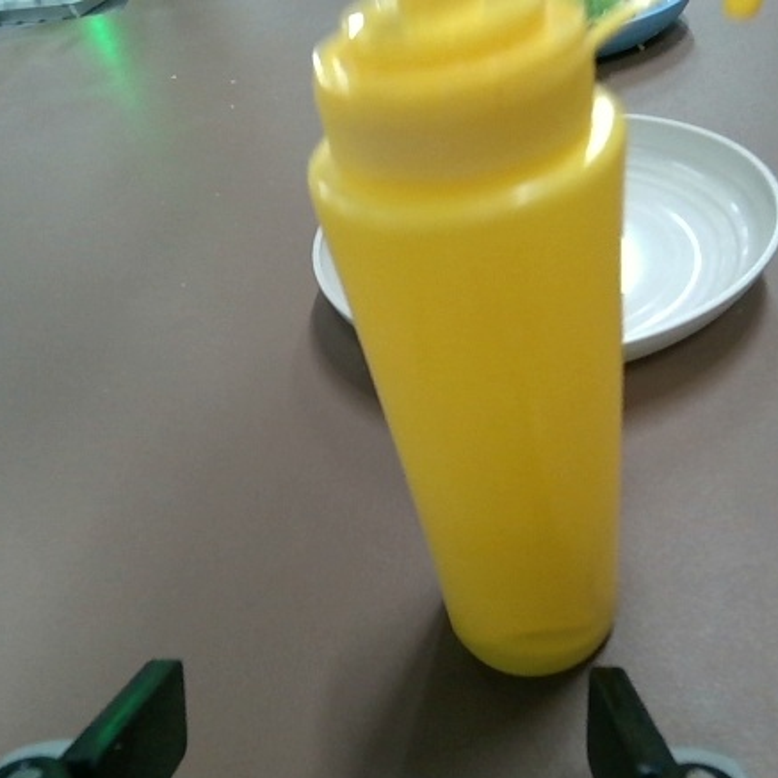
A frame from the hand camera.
* **in-hand camera vertical offset from the gripper axis to the bottle at 490,356:** 7.7 centimetres up.
* **lateral correction for the bottle at 490,356:** Right.
